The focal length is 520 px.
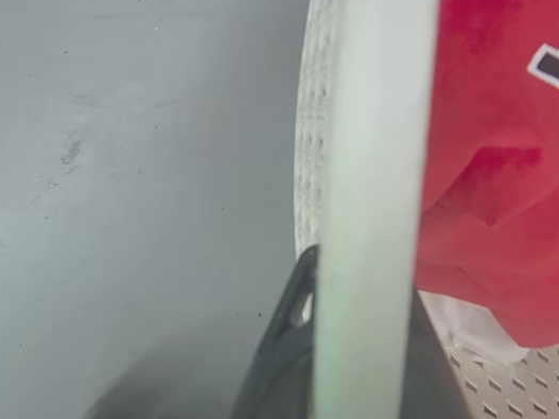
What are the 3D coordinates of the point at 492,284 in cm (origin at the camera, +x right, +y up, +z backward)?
(8.1, -2.9, -19.0)

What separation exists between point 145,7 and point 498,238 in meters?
0.362

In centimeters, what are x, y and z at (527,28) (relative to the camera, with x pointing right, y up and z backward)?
(7.6, 5.6, -15.2)

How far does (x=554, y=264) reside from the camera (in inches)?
6.96

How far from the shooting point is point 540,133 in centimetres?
15.1

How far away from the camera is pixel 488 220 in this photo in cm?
16.0

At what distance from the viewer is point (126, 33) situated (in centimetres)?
43.5

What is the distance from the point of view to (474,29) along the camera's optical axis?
5.97 inches

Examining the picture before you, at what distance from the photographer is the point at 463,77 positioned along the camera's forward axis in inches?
5.93

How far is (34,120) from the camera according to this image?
43.4 cm

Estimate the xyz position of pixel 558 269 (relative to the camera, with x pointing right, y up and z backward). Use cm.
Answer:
(10.7, -2.3, -18.6)

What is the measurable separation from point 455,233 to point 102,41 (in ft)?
1.182

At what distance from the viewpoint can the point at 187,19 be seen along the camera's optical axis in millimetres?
434

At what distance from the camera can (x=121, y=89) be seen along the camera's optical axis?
0.430m
